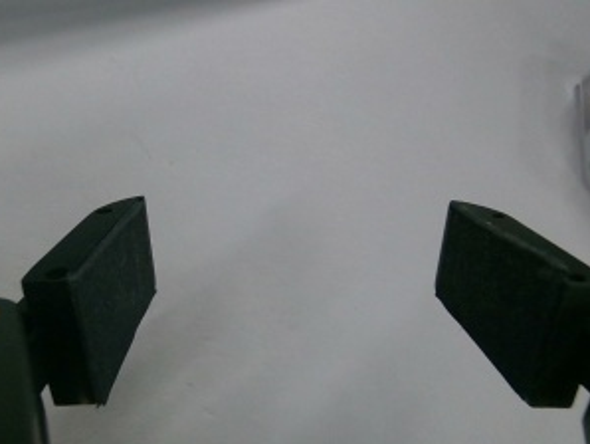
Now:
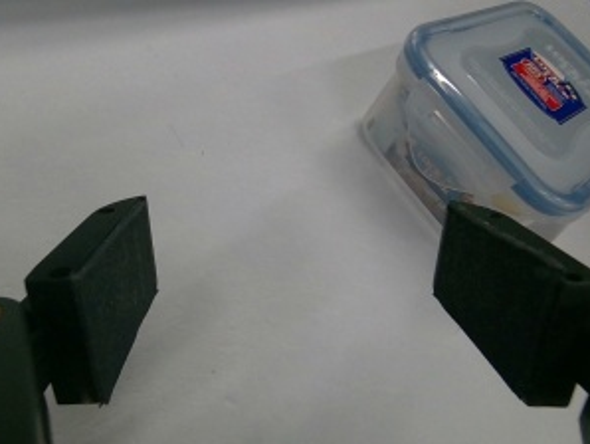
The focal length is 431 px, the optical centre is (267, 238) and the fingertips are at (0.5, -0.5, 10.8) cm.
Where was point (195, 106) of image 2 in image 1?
[166, 116]
